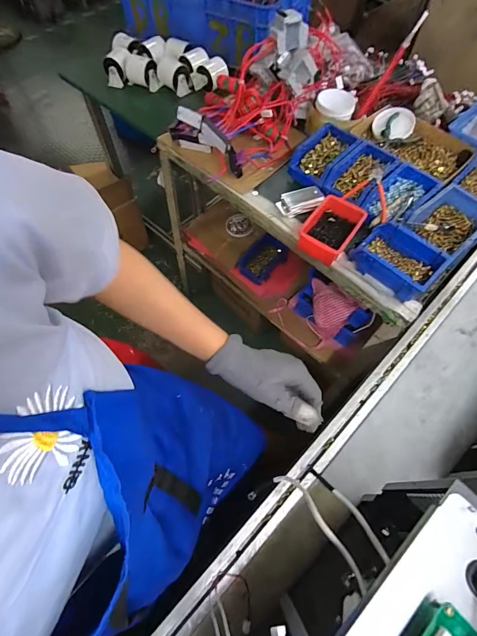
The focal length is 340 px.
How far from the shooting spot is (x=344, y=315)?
893 millimetres

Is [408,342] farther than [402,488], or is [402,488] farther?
[408,342]

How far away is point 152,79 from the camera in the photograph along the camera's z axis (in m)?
1.111

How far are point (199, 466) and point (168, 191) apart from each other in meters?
0.830

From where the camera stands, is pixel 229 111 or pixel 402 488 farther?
pixel 229 111

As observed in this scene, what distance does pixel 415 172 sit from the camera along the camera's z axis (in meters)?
0.790

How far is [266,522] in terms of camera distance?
0.546m

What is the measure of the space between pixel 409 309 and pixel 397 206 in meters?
0.244

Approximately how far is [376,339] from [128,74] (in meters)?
1.121

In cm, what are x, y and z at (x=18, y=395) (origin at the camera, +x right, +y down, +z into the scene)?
(-10.8, 3.8, 16.8)

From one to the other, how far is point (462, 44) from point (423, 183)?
120.4 centimetres

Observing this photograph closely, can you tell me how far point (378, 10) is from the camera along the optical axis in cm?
212.3

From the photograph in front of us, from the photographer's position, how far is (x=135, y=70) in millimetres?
1110

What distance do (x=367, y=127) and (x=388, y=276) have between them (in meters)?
0.470

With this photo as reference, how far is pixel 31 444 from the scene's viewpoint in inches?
6.85

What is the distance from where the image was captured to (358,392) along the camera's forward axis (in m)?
0.644

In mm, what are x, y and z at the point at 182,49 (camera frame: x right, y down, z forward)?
(-182, -876, 1121)

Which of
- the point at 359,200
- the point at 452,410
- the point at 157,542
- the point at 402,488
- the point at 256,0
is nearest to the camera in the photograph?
the point at 157,542

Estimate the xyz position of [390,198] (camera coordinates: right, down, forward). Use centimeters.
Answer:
(34.9, -27.4, 79.0)

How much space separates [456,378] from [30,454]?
0.707 metres

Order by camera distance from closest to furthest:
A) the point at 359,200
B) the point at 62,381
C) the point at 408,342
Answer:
the point at 62,381 < the point at 408,342 < the point at 359,200

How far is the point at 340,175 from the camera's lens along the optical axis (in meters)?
0.805

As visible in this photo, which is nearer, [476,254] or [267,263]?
[476,254]
